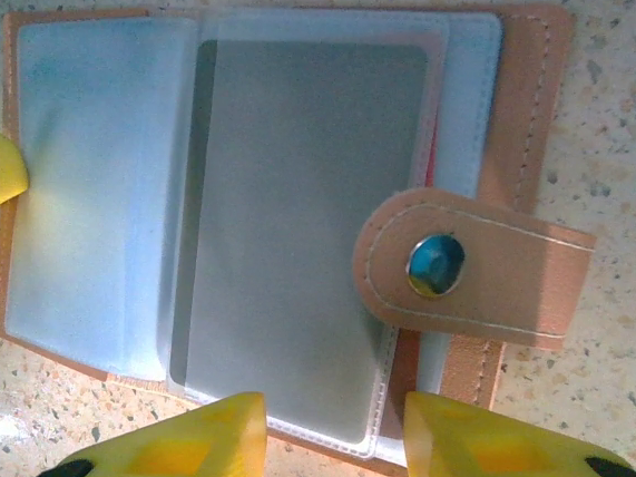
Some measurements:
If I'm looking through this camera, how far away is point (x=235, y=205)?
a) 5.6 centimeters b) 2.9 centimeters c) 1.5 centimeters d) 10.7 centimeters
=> d
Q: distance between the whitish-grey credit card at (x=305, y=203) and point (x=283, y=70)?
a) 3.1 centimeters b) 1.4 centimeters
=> a
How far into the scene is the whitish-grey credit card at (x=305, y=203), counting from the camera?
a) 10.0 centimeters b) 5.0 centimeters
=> a
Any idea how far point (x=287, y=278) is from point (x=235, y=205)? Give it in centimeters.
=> 2.2 centimeters.
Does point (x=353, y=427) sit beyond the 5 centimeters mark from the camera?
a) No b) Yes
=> b
